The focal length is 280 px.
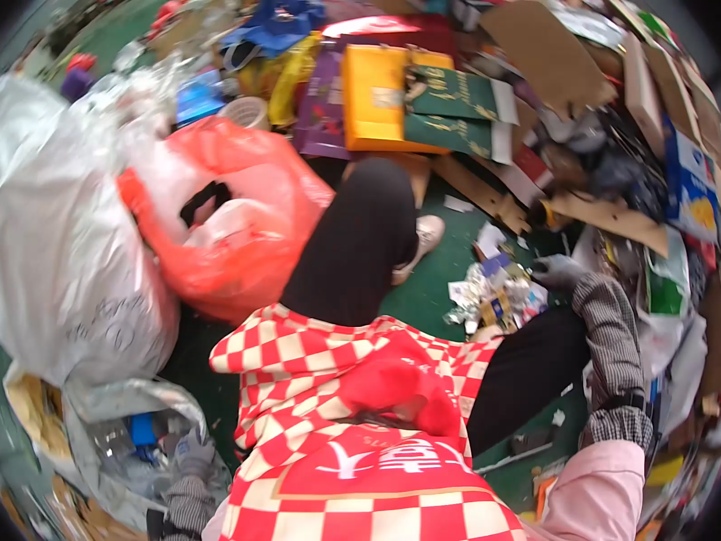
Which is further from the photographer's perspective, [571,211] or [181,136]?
[571,211]

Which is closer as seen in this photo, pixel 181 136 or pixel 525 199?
pixel 181 136

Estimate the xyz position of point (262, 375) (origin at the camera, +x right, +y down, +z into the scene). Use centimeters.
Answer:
(-13.7, 14.6, 35.1)

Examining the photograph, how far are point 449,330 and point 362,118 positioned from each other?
64.2cm

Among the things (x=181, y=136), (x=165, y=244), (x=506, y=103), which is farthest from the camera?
(x=506, y=103)

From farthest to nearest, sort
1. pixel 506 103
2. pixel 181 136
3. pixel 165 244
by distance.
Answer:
pixel 506 103 → pixel 181 136 → pixel 165 244

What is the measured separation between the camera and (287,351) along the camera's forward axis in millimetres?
331

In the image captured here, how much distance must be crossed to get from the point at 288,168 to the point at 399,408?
46.3cm

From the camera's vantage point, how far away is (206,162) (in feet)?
1.875

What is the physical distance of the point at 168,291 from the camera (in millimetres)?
610

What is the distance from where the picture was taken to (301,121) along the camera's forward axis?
765 millimetres

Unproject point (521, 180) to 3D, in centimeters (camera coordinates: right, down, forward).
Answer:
(54.5, -30.6, 78.5)

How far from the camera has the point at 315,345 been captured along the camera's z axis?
328mm

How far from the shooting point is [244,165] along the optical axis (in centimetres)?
56.7

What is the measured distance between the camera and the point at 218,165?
22.59 inches

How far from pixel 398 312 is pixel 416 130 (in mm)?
511

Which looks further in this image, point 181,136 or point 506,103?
point 506,103

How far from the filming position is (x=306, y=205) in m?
0.496

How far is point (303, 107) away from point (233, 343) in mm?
732

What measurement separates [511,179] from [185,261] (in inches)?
37.87

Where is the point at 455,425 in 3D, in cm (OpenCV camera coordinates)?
(12.1, 19.5, 29.6)

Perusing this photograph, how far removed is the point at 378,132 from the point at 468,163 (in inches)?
13.66

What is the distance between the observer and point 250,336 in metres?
0.370
